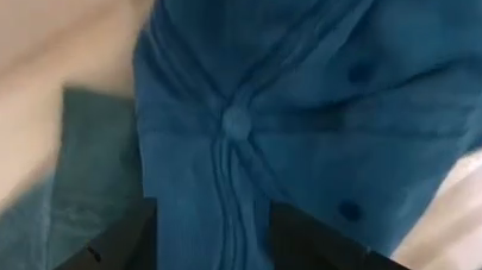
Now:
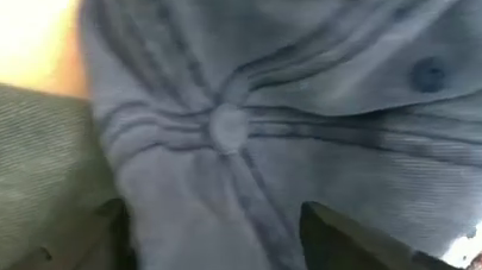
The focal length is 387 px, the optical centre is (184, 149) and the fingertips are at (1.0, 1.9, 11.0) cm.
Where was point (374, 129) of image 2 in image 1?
[341, 117]
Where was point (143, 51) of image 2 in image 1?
[174, 70]
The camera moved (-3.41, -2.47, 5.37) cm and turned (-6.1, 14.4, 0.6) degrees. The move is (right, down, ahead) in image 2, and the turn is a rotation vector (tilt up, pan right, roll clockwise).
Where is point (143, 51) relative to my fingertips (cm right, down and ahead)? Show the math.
In image 1: (174, 70)
Lens distortion: small
Without the rotation = (174, 70) rotated by (6.1, -14.4, -0.6) degrees = (71, 22)
Shift in x = 71 - 143 = -72 px
Pixels from centre = 71 - 184 = -113 px
Depth = (focal length * move right - pixels from centre * move ahead) / shift = (387 * (-3.41) - (-113) * 5.37) / (-72) = (-1319.67 - (-606.81)) / (-72) = -712.86 / (-72) = 9.9 cm
Right of the camera = (x - centre x) * depth / focal length = (143 - 184) * 9.9 / 387 = -1.0 cm
Down from the camera = (y - centre y) * depth / focal length = (51 - 149) * 9.9 / 387 = -2.5 cm
From the fingertips = (right, down, depth) - fingertips = (-1.0, -2.5, 9.9) - (1.0, 1.9, 11.0) = (-2.0, -4.4, -1.1) cm
Would the fingertips close on that exact spot? no
